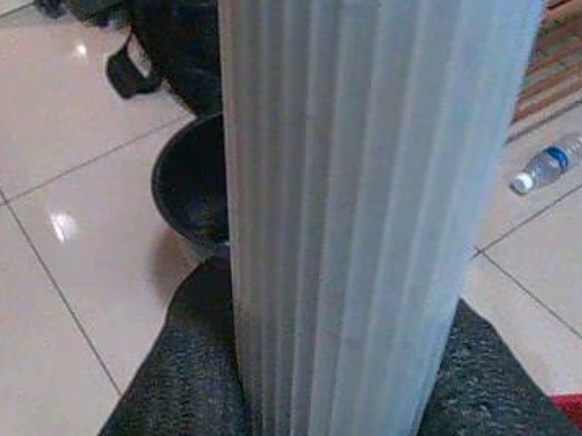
Find the distance between the spot at (556, 351) and the camera.

88.8 cm.

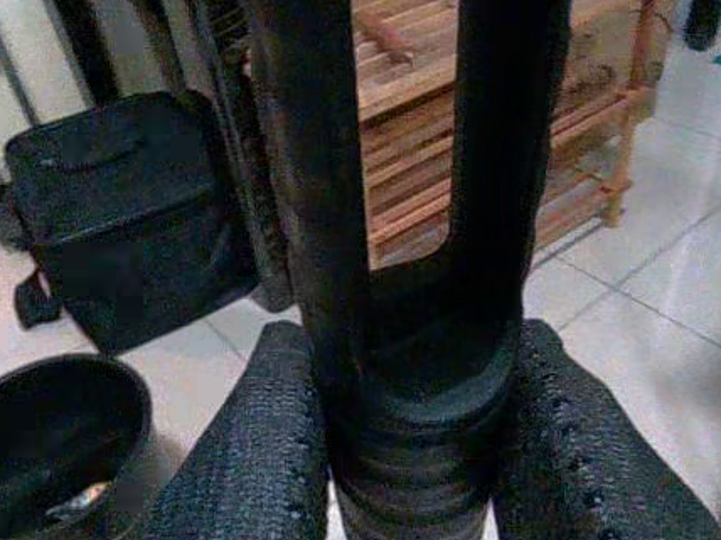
Find the distance between the spot at (400, 83) and the camera.

79.7 cm.

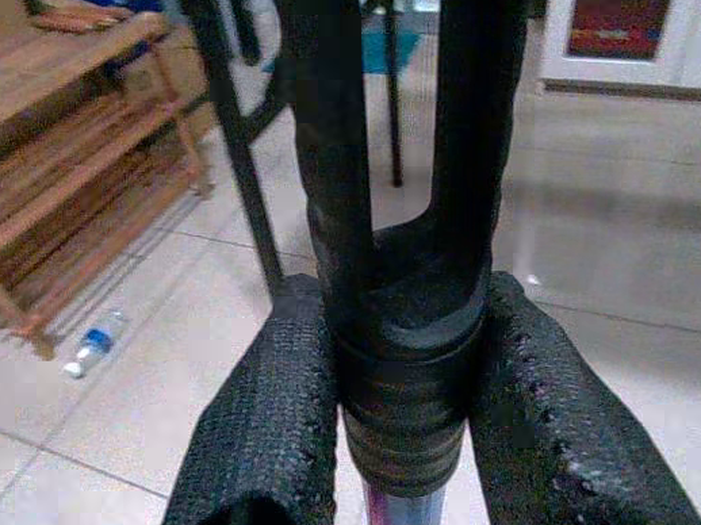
Find the distance between the spot at (310, 441) and the camera.

6.2 cm.

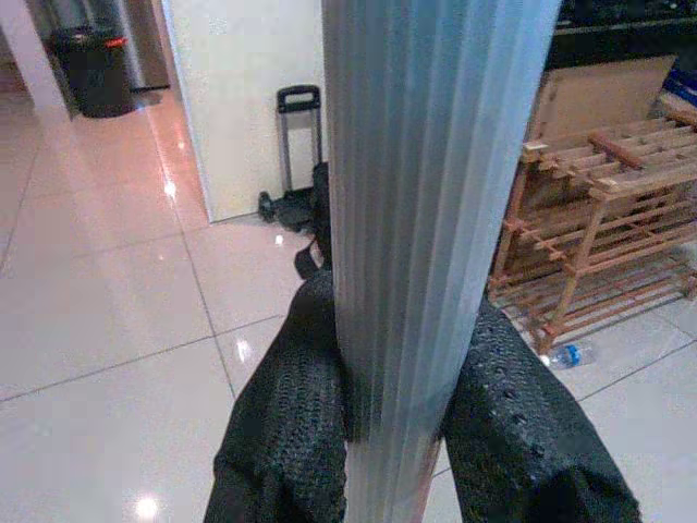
Find the distance between the spot at (591, 266) and the camera.

91.2 cm.

